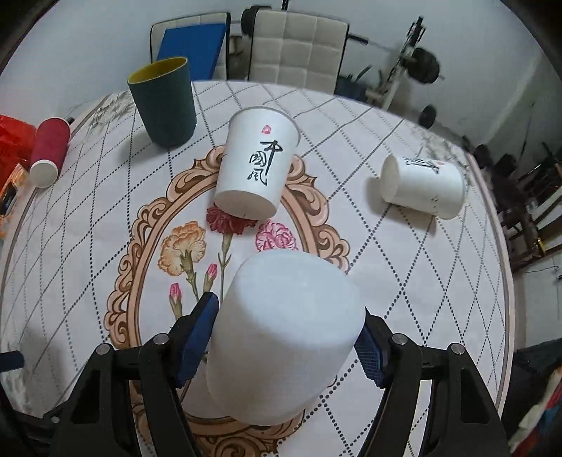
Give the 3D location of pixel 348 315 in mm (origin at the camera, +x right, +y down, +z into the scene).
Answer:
(30, 33, 87)

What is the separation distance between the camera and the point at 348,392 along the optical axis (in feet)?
0.464

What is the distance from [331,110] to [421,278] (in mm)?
271

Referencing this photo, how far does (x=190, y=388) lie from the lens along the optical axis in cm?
13.3

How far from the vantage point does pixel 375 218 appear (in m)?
0.213

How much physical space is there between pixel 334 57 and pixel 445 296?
0.906 m

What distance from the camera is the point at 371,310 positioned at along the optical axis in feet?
0.567

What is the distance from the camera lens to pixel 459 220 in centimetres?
22.9

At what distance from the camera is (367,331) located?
85 millimetres

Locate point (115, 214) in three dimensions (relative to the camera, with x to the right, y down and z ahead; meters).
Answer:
(-0.180, -0.026, 0.188)

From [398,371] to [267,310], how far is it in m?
0.055

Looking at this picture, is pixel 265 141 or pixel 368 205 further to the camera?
pixel 368 205

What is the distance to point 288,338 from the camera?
0.076 m

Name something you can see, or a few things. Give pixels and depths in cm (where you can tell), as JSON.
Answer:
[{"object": "white printed cup", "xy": [256, 162], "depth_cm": 16.6}, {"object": "plain white cup", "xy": [284, 330], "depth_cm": 7.7}, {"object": "red cup", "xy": [48, 154]}, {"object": "dark green cup", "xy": [163, 102], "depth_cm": 17.1}]

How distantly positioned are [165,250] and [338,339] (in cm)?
16.5

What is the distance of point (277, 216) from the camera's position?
20.3 cm

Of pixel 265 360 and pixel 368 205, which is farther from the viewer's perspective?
pixel 368 205

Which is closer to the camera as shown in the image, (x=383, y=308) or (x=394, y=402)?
(x=394, y=402)
